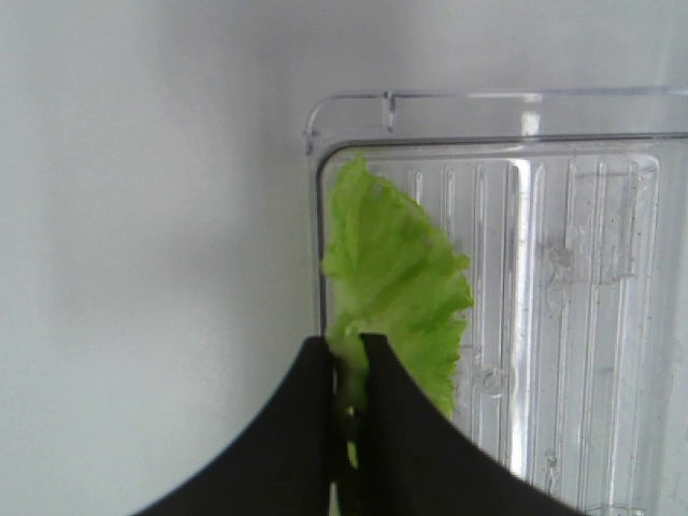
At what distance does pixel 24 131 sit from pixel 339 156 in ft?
0.308

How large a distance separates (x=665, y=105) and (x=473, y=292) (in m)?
0.093

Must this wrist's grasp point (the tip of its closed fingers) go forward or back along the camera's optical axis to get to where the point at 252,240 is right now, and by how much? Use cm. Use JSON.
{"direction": "forward", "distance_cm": 5.2}

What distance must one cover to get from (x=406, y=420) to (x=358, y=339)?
3.3 centimetres

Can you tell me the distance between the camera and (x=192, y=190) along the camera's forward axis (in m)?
0.168

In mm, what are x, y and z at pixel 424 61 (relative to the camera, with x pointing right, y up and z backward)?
(27, 56, -172)

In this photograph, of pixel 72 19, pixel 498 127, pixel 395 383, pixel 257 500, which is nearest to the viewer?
pixel 257 500

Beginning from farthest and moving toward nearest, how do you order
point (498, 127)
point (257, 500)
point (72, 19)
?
point (498, 127), point (72, 19), point (257, 500)

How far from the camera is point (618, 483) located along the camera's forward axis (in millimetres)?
208

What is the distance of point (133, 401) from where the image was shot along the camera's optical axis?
175 millimetres

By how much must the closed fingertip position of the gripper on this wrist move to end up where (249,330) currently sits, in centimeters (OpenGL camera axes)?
(-3.1, 0.0, -5.7)

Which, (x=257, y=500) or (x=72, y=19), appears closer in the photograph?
(x=257, y=500)

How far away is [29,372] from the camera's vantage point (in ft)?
0.554

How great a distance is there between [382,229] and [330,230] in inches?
0.67

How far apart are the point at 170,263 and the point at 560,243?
134 mm

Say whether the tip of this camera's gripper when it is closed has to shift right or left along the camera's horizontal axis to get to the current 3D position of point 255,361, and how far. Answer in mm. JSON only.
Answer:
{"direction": "left", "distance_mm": 29}

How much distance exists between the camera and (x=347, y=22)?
16.7 centimetres

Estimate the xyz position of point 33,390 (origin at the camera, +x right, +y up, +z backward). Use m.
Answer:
(-0.098, -0.050, -0.170)

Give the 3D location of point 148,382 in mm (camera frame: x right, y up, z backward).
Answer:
(-63, -48, -175)

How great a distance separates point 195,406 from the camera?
0.179m

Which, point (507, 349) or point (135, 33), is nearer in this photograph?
point (135, 33)

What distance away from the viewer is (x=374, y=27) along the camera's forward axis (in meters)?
0.169

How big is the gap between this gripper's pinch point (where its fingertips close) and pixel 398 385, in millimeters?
30

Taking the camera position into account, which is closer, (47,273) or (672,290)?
(47,273)

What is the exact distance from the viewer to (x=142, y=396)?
0.175 metres

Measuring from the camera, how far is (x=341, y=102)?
17.0 centimetres

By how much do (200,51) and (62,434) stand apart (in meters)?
0.130
